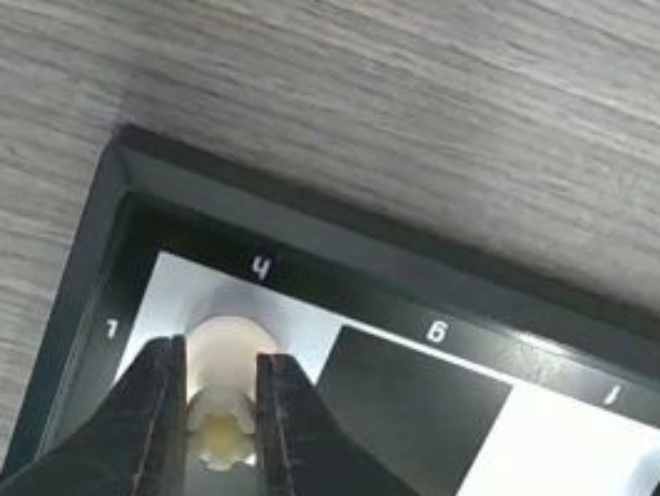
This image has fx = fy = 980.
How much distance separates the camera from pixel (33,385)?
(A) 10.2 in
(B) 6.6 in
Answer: (B)
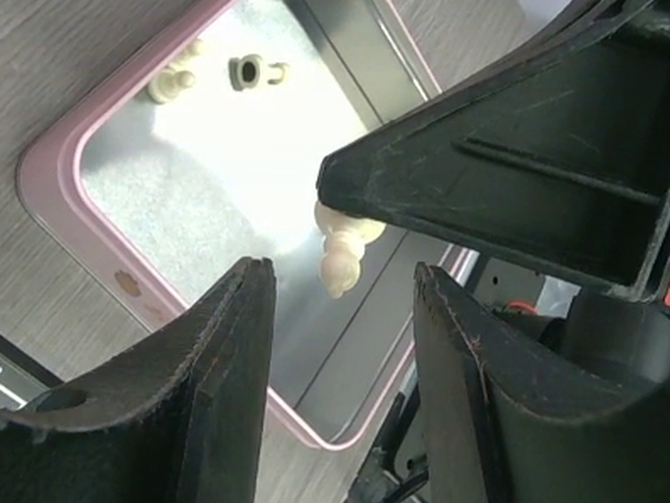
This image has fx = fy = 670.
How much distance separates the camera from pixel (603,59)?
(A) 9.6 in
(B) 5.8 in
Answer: (B)
